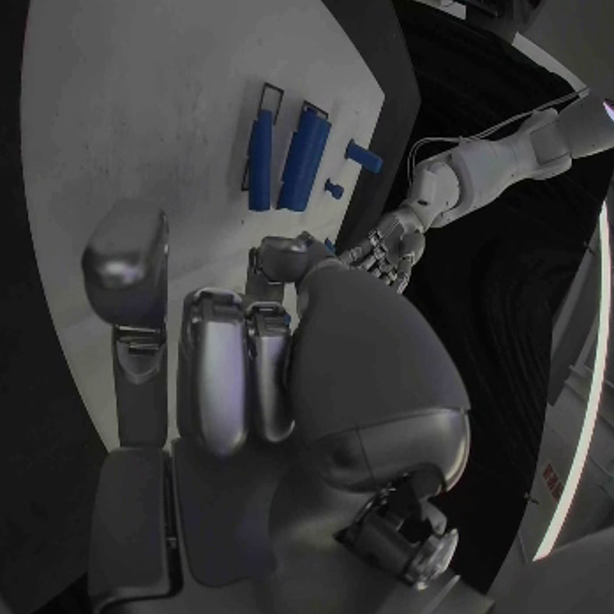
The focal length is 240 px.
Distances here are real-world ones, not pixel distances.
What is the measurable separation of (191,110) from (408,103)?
53.6 cm

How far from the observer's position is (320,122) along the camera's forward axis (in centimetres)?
14.3

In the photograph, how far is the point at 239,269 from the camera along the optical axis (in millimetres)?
181

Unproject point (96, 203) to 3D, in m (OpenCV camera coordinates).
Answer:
(-0.091, -0.033, 0.073)

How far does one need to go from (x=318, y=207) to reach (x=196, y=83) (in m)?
0.194

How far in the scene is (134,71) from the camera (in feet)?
0.194

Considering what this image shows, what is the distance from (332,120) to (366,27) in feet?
0.315

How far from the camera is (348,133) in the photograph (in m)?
0.244

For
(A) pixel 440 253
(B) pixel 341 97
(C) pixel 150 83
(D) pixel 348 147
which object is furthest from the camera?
(A) pixel 440 253

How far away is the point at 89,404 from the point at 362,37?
0.344m

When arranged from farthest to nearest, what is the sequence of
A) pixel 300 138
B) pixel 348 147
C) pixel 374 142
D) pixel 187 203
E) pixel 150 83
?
pixel 374 142 > pixel 348 147 > pixel 300 138 > pixel 187 203 > pixel 150 83

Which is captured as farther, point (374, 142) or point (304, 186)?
point (374, 142)

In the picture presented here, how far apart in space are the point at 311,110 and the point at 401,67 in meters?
0.309

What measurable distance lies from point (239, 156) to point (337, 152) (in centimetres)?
14.7

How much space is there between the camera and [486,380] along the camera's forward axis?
2.835ft

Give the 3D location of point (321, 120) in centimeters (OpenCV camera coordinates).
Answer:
(1.2, -10.3, 14.4)

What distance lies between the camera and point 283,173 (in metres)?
0.165

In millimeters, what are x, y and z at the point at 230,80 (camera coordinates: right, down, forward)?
(-40, -97, 99)

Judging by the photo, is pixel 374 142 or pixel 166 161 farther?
pixel 374 142

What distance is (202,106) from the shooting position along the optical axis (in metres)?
0.095

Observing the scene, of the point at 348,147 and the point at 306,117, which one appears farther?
the point at 348,147

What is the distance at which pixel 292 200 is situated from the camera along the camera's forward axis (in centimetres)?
17.0

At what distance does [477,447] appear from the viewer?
83.6cm
